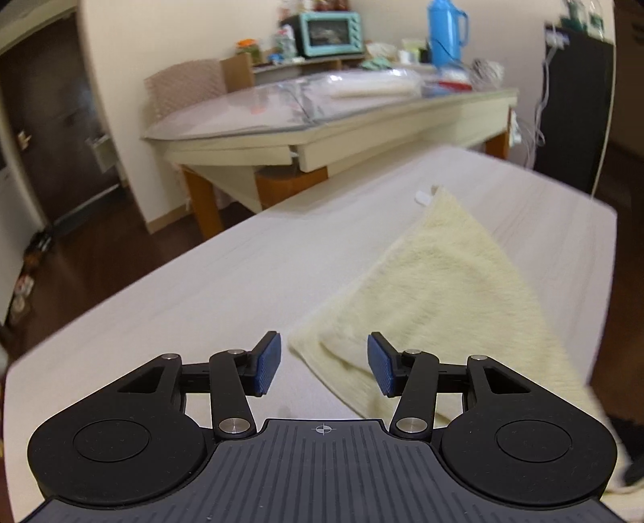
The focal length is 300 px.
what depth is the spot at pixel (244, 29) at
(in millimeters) Around 1361 mm.
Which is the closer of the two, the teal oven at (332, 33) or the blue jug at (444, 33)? The blue jug is closest.
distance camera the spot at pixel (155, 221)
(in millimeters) About 1694 mm from the camera.
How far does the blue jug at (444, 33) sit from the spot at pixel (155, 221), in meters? Straight line: 1.861 m.
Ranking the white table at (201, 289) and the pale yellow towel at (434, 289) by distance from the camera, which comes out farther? The more distant is the white table.
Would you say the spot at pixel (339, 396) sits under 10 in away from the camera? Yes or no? Yes.
